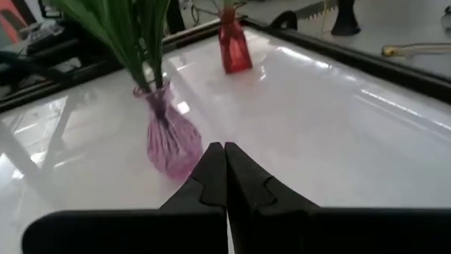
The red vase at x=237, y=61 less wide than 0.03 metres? Nope
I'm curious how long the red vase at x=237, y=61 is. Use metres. 0.110 metres
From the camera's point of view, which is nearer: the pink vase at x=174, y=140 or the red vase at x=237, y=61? The pink vase
